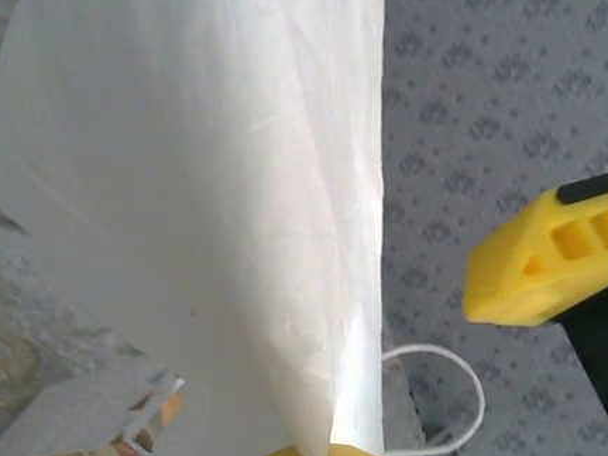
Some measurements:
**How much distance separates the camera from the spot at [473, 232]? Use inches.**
approximately 33.4 inches

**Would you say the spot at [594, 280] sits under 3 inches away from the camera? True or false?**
false

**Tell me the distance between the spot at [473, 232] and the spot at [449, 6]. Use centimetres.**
approximately 33.8 centimetres

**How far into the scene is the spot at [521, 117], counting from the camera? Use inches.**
approximately 31.0 inches

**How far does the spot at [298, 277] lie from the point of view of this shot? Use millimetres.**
approximately 92 millimetres

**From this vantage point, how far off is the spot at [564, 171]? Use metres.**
approximately 0.757 metres

